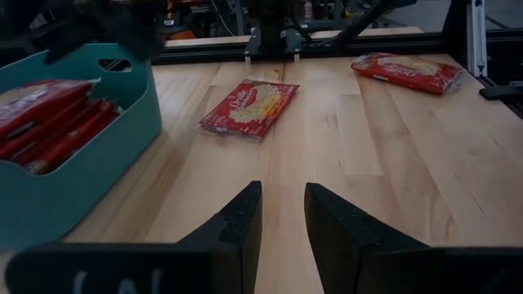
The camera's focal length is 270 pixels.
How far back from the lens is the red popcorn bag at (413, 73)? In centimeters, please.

44.7 centimeters

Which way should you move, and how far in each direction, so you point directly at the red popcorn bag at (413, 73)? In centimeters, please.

Right: 24.3 centimeters, up: 2.5 centimeters

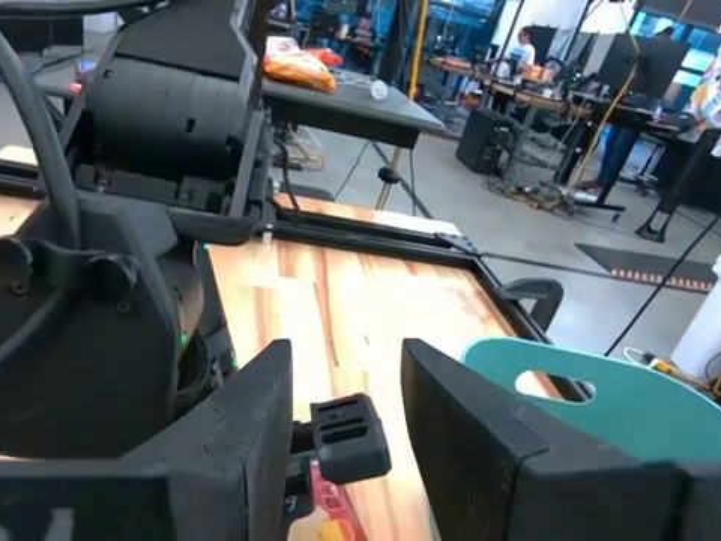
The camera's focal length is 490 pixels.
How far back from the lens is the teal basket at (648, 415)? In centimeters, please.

34.1 centimeters

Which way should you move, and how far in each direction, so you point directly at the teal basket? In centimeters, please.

Right: 23.4 centimeters, down: 16.0 centimeters

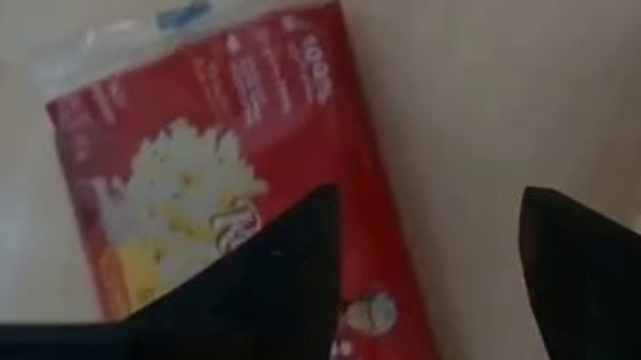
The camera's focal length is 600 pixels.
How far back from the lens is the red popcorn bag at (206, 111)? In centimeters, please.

15.9 centimeters

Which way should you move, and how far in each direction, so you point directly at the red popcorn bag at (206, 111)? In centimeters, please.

Left: 5.8 centimeters, up: 0.1 centimeters

